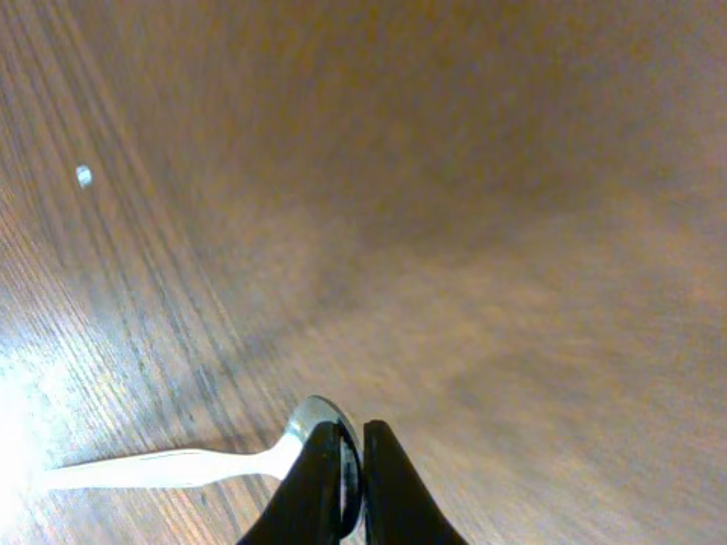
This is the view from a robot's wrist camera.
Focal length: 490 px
Which is further into the scene, point 268,512 or point 11,188?
A. point 268,512 B. point 11,188
=> B
Seen from the camera, which is farther off, point 188,133 or point 536,109?
A. point 536,109 B. point 188,133
=> B
How far off is point 347,289 from whoever took this picture?
A. 146 mm B. 205 mm
=> A
From the viewpoint of this shot, is point 697,50 under 210 mm away?
A. Yes B. No
=> A
I want to know how far point 571,474 is from the camera.
A. 49 mm B. 80 mm C. 130 mm D. 30 mm
=> C
dist point 188,133 to point 571,474?
A. 153 mm B. 71 mm
=> A
